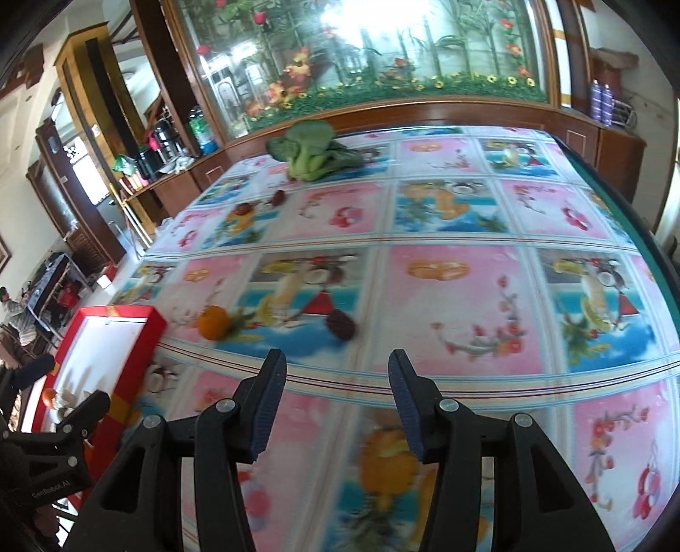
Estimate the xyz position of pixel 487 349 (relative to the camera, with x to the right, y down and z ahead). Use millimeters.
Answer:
(100, 42, 151)

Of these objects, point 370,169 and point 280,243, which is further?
point 370,169

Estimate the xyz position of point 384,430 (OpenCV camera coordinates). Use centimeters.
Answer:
(2.8, 8.5, 13.7)

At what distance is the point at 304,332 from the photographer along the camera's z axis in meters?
0.20

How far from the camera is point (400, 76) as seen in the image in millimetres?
876

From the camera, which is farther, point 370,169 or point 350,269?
point 370,169

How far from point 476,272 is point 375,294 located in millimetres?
88

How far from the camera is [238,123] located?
1.18m

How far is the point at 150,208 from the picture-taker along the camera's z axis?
1.66 m

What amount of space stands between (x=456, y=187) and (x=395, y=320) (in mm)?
213

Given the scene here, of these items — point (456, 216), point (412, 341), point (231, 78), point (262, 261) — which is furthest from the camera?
point (231, 78)

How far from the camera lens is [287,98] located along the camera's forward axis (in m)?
1.03

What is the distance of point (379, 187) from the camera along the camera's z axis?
1.086ft

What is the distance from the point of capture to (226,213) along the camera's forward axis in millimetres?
415

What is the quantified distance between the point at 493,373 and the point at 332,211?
25.5 centimetres

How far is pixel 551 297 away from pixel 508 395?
0.305 feet

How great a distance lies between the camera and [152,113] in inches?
49.66
